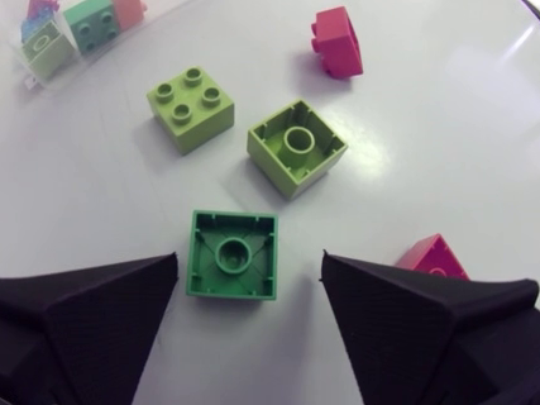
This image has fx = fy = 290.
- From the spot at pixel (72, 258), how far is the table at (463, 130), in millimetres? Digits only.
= 248
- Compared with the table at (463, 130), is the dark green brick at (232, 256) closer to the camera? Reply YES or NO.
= YES
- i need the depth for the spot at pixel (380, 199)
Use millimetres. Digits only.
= 139
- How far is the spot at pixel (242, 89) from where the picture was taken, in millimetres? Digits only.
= 150
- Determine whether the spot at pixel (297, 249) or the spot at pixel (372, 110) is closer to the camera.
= spot at pixel (297, 249)
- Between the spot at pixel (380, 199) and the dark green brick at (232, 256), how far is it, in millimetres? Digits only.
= 80
